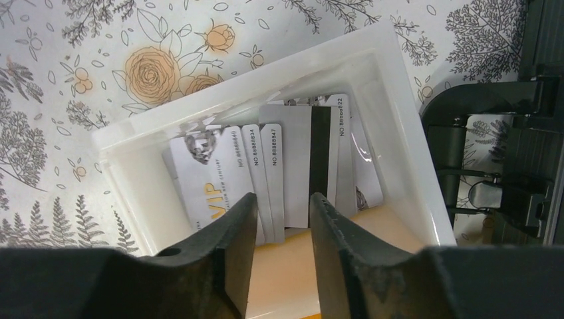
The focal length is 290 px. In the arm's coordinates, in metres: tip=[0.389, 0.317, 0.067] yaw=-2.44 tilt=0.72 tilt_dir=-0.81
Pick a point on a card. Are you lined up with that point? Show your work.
Card: pixel (271, 131)
Going straight down, the gripper lands at: (288, 176)
Offset right in the image ≈ -0.012 m
Offset up in the image ≈ 0.032 m
Image right, in the arm's axes = (cos(yaw), sin(yaw)) = (cos(-2.44), sin(-2.44)) = (-0.764, -0.645)
Image up, in the arm's axes = (-sin(yaw), cos(yaw)) = (0.645, -0.764)
Move = offset right · image right + offset up · image up = -0.012 · (-0.764, -0.645) + 0.032 · (0.645, -0.764) = (0.030, -0.017) m
Target = tip + move = (0.389, 0.317) + (0.030, -0.017) = (0.419, 0.300) m
Length of the move = √(0.030² + (-0.017)²) = 0.034 m
Lined up (within 0.02 m)? 0.034 ≥ 0.02, so no
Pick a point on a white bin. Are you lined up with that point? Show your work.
White bin: pixel (134, 139)
Going straight down, the gripper lands at: (288, 176)
Offset right in the image ≈ -0.067 m
Offset up in the image ≈ 0.032 m
Image right, in the arm's axes = (cos(yaw), sin(yaw)) = (cos(-2.44), sin(-2.44)) = (-0.764, -0.645)
Image up, in the arm's axes = (-sin(yaw), cos(yaw)) = (0.645, -0.764)
Move = offset right · image right + offset up · image up = -0.067 · (-0.764, -0.645) + 0.032 · (0.645, -0.764) = (0.072, 0.019) m
Target = tip + move = (0.389, 0.317) + (0.072, 0.019) = (0.461, 0.336) m
Length of the move = √(0.072² + 0.019²) = 0.074 m
Lined up (within 0.02 m)? 0.074 ≥ 0.02, so no
